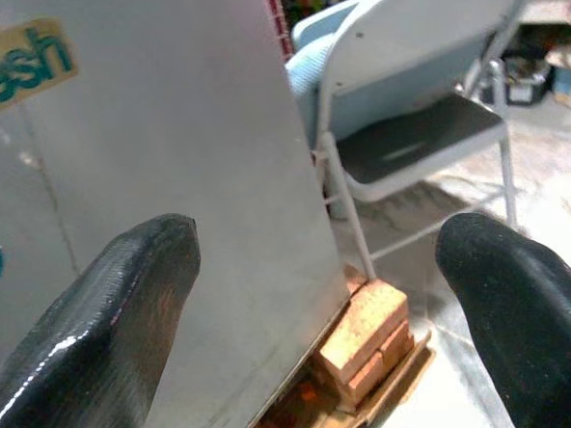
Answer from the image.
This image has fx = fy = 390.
Of the spot at (378, 12) and the spot at (34, 117), which is a longer way from the camera?

spot at (378, 12)

how far away is the spot at (376, 387) from the camera in this shot
Measure in inches. Leave out the unit.

31.5

What depth does the camera see the spot at (528, 316) at (inches)? Leave out the unit.

2.7

Distance between the spot at (528, 316) and the spot at (291, 165) please
Measure in inches. Leave out the unit.

19.4

How far does the spot at (388, 403) lie from the point of view of this shot (inches)? Leave out the unit.

31.8

What's the depth to the spot at (291, 165) (inches)? Leave out the unit.

21.7

